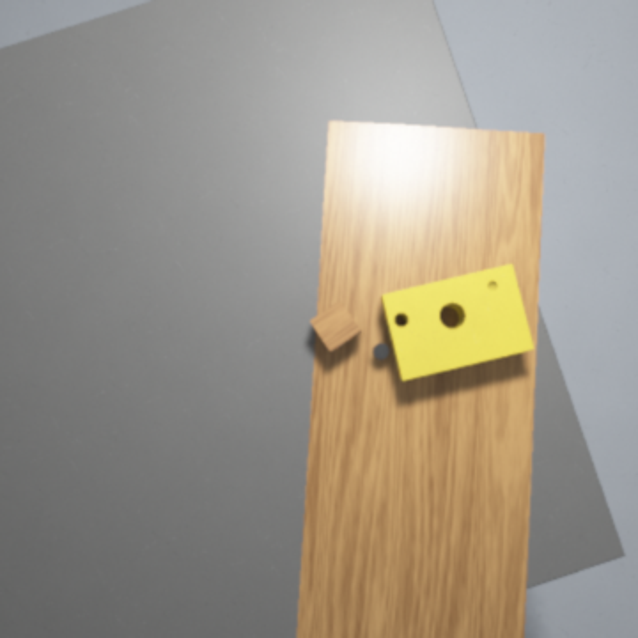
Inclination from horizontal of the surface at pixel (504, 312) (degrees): 0
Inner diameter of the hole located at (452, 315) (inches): 1.2
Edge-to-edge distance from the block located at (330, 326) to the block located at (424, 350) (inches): 1.3
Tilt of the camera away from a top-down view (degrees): 5
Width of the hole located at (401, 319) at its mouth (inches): 0.7
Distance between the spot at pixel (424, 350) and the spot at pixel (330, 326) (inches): 4.4
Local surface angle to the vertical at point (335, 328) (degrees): 90
